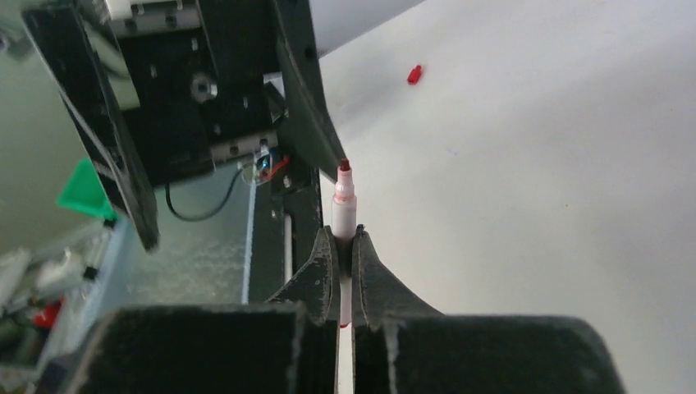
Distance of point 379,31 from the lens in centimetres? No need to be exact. 69cm.
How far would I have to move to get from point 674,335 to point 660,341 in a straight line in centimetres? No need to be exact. 1cm.
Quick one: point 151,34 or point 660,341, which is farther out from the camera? Point 660,341.
